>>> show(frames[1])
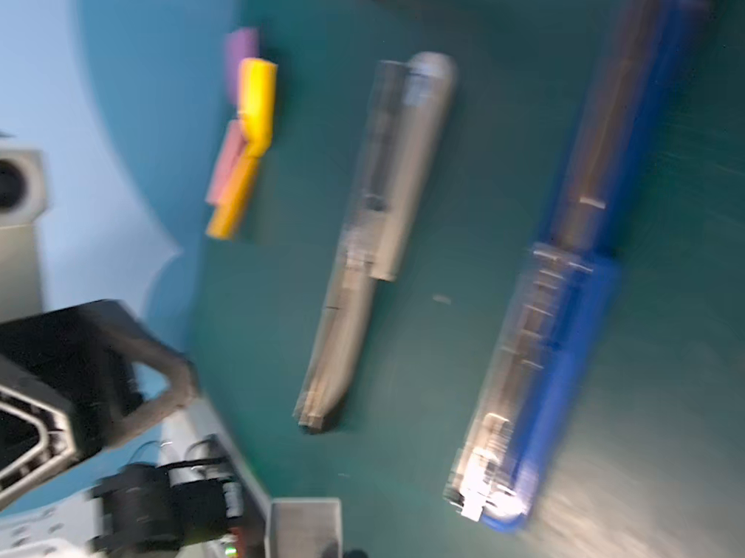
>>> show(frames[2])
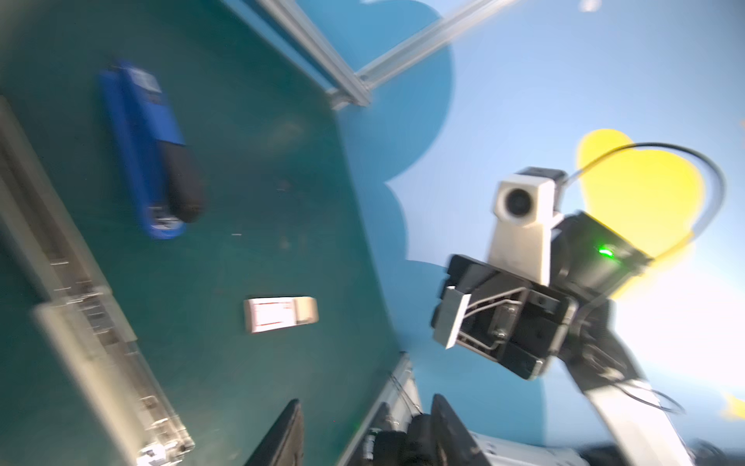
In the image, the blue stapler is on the left.
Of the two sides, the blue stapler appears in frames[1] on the right.
